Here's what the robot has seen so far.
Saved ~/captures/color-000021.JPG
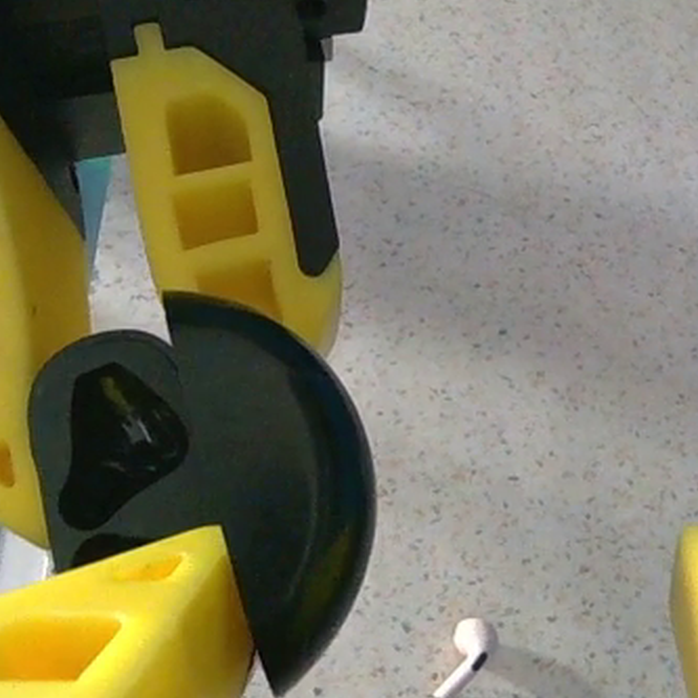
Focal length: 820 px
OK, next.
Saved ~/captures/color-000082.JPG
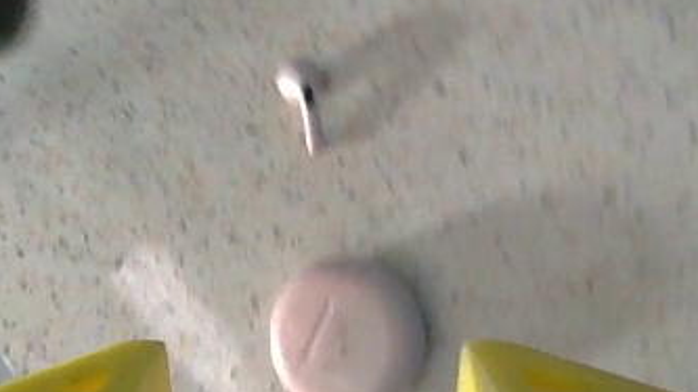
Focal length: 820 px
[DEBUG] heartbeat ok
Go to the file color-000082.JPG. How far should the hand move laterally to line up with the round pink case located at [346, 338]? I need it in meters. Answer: 0.012 right
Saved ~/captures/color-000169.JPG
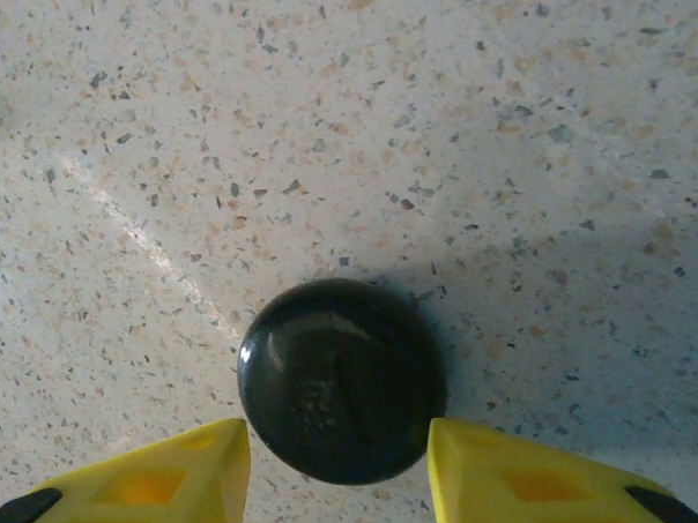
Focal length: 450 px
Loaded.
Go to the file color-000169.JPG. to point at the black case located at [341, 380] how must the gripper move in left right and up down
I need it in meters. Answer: 0.001 right and 0.011 up
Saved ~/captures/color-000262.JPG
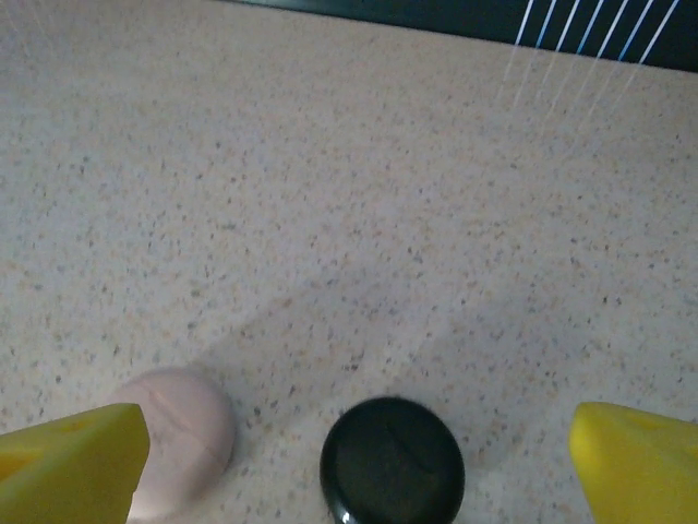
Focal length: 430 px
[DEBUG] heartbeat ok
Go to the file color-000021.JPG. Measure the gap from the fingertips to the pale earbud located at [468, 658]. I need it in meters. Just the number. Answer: 0.240
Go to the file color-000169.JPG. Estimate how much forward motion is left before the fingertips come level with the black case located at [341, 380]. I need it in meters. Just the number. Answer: 0.006
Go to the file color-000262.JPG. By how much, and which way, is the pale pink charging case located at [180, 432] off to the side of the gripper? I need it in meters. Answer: 0.059 left
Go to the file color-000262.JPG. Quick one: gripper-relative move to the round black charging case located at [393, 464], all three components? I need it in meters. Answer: 0.012 right, 0.047 down and 0.028 forward
